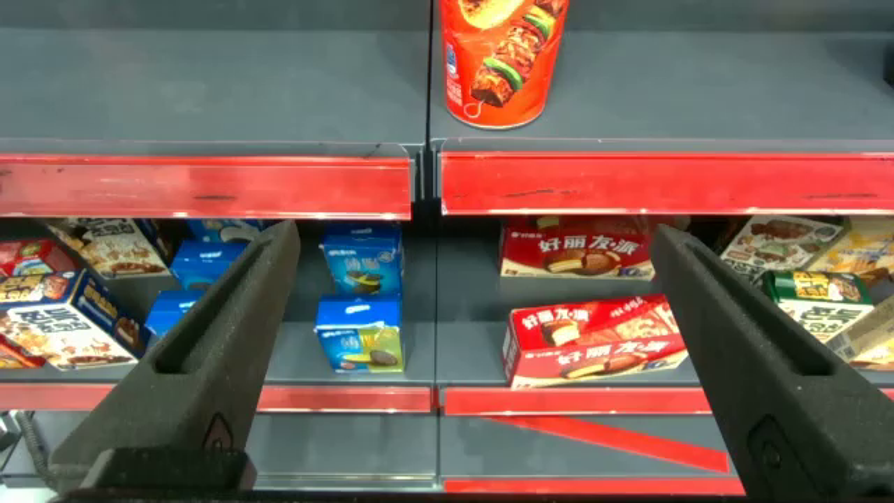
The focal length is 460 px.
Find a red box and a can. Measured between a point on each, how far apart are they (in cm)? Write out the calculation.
Red box: pixel (597, 340), depth: about 50.9 cm
Can: pixel (500, 34), depth: about 24.0 cm
Offset in the image plane: about 25.9 cm
Depth offset = 50.9 - 24.0 = 26.9 cm
Distance = sqrt(offset in the image plane^2 + depth offset^2) = sqrt(25.9^2 + 26.9^2) = 37.3 cm
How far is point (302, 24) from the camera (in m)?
0.395
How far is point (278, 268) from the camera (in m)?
0.107
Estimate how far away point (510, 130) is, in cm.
28.1
